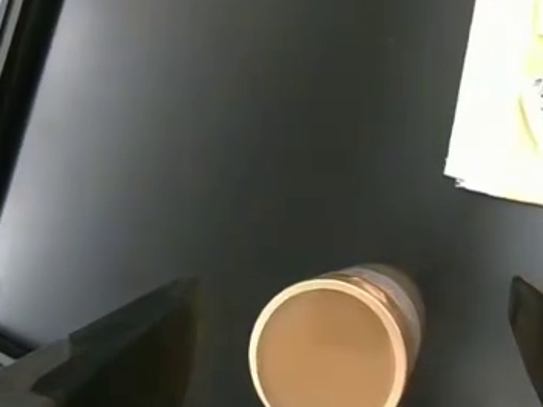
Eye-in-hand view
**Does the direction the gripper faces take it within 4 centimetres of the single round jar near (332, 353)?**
No

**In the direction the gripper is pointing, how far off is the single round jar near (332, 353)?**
Looks like 0.056 metres.

